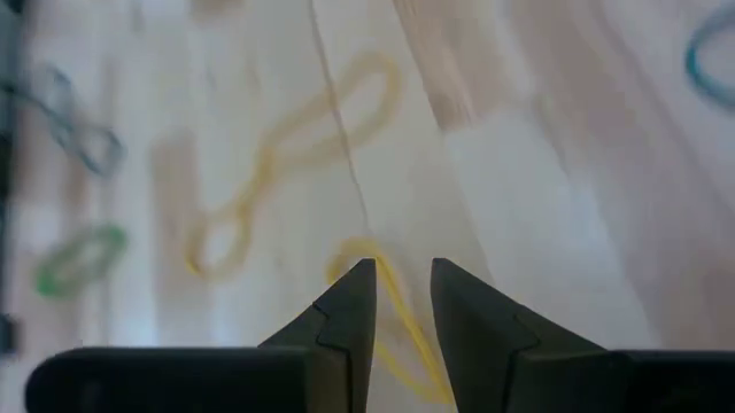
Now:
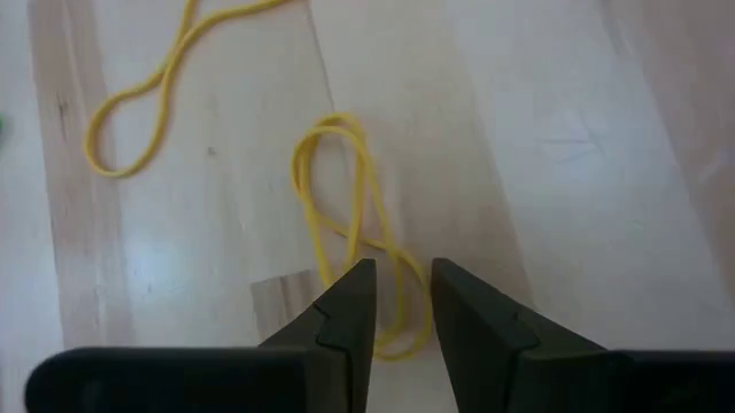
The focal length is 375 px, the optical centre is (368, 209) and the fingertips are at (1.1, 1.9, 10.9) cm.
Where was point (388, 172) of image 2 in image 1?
[404, 274]
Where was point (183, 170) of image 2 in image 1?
[257, 274]
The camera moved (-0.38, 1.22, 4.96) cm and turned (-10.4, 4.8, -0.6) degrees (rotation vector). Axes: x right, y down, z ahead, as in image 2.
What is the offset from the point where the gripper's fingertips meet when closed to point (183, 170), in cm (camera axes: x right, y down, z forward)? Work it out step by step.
Match in image 1: (257, 274)
Lens distortion: small
Without the rotation = (257, 274) rotated by (10.4, -4.8, 0.6) degrees = (223, 205)
Parallax in x = 223 - 183 = 40 px
Pixels from centre = 223 - 368 = -145 px
Depth = (focal length * move right - pixels from centre * move ahead) / parallax = (375 * (-0.38) - (-145) * 4.96) / 40 = (-142.5 - (-719.2)) / 40 = 576.7 / 40 = 14.4 cm
Right of the camera = (x - centre x) * depth / focal length = (183 - 368) * 14.4 / 375 = -7.1 cm
Down from the camera = (y - centre y) * depth / focal length = (170 - 209) * 14.4 / 375 = -1.5 cm
Offset = (right, down, depth) - fingertips = (-7.1, -1.5, 14.4) - (1.1, 1.9, 10.9) = (-8.2, -3.4, 3.5) cm
Would closing now pinch that exact spot? no
